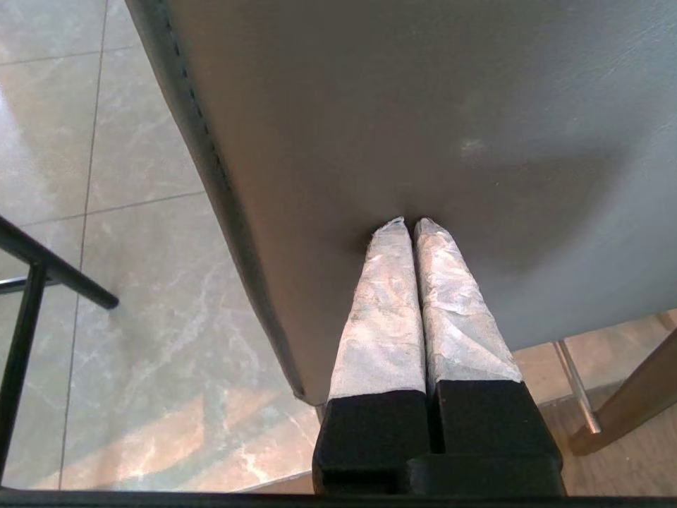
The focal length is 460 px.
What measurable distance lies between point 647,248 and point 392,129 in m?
0.14

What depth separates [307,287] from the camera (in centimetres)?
16.7

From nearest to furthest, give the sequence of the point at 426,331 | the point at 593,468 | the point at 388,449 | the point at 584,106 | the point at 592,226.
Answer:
1. the point at 388,449
2. the point at 426,331
3. the point at 584,106
4. the point at 592,226
5. the point at 593,468

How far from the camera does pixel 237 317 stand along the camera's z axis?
2.820 ft

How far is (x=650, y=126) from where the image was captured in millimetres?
131

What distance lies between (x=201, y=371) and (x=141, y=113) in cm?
73.5

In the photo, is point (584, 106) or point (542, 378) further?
point (542, 378)

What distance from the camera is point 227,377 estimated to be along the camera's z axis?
79.5 cm

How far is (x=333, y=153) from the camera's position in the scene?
121 mm

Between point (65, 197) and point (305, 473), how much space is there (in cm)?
78.9

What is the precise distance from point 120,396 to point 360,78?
32.19 inches

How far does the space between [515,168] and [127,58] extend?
1.46 metres

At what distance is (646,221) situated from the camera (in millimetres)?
168

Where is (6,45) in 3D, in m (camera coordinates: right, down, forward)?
(-0.944, -0.596, 1.386)

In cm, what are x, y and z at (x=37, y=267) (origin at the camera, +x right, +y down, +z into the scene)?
(-43.5, 2.0, 69.5)

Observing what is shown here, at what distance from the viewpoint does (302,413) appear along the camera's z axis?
751 mm

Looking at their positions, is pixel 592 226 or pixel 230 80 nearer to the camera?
pixel 230 80

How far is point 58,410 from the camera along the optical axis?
77.5 cm

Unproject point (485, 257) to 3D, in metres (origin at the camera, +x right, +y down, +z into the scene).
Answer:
(0.055, 0.001, 0.166)

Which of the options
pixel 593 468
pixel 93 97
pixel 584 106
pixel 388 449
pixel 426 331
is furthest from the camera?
pixel 93 97

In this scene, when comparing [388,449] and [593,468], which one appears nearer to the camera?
[388,449]

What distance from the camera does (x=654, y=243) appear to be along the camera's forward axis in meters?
0.18

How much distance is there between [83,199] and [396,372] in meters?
1.12
